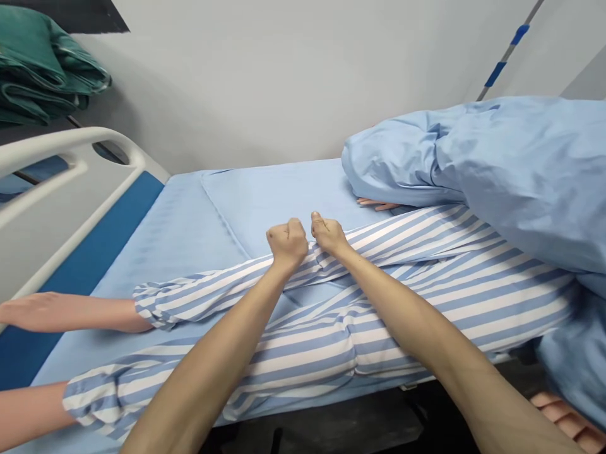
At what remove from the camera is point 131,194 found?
2.177ft

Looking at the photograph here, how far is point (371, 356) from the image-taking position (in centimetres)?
26.3

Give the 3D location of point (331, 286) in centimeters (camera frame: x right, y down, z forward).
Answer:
(6.4, 17.1, 42.3)

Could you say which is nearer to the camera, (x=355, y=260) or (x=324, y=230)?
(x=355, y=260)

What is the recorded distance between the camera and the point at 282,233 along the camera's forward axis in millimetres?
298

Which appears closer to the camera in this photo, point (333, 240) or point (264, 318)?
point (264, 318)

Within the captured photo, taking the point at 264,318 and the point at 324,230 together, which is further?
the point at 324,230

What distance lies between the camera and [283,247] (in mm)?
293

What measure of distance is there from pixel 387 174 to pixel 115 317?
0.644 metres

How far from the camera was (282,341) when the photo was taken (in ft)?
0.964

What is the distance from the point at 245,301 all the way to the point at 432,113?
24.45 inches

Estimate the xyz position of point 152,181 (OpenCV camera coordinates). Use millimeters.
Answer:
(-516, -207, 764)

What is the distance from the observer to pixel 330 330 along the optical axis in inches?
11.61

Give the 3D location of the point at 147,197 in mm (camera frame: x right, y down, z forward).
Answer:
(-509, -127, 731)

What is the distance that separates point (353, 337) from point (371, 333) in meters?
0.028

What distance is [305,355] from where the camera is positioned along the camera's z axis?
27.2cm

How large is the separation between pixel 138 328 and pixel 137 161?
66.3cm

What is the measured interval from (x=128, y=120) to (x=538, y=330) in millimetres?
1618

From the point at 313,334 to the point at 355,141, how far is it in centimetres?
57.6

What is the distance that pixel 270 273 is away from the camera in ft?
0.930

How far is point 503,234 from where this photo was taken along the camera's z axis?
0.304 metres
